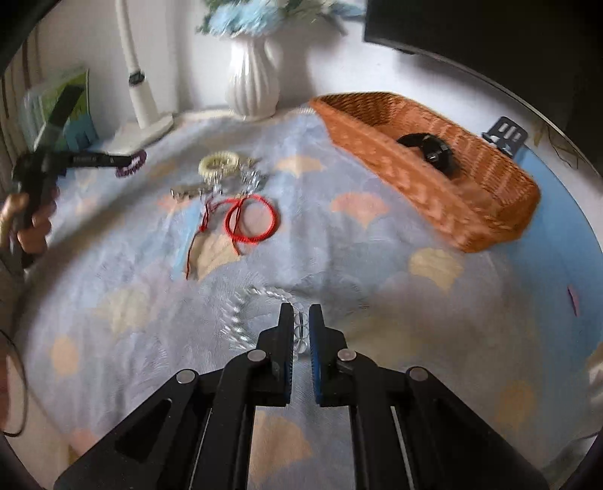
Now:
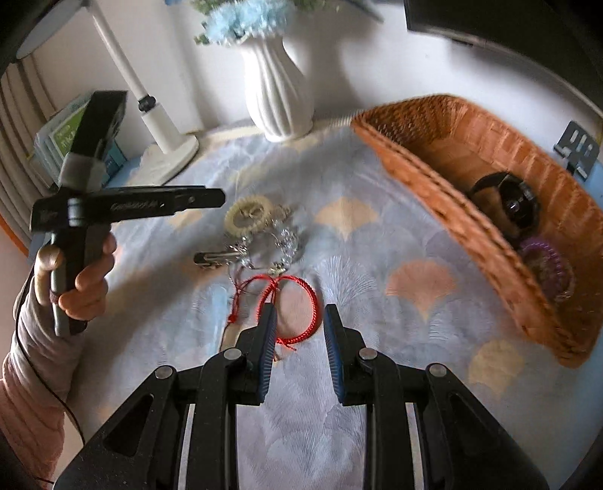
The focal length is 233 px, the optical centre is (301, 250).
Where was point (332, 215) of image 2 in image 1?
[288, 165]
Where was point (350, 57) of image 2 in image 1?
[315, 60]
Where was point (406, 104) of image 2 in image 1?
[353, 95]
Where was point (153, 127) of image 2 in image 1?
[137, 102]
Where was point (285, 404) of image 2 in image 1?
[247, 290]
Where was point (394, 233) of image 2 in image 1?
[337, 177]
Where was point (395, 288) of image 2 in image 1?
[338, 207]
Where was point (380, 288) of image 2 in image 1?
[327, 207]
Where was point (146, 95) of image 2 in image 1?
[138, 70]
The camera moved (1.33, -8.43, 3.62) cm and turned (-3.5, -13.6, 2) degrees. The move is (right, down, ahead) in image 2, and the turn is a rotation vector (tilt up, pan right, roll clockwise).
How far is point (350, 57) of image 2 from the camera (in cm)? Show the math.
In image 1: (315, 60)
Lens distortion: too large to triangulate
Depth ≈ 25.4 cm
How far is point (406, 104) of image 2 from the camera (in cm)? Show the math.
In image 1: (353, 95)
Lens distortion: too large to triangulate
Depth ≈ 20.6 cm
